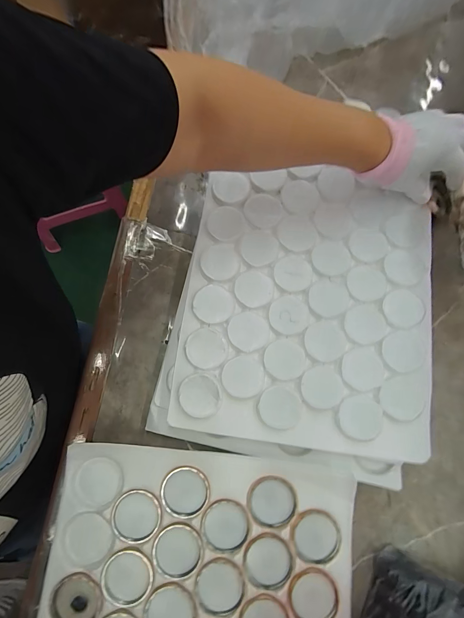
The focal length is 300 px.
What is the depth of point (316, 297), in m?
0.366
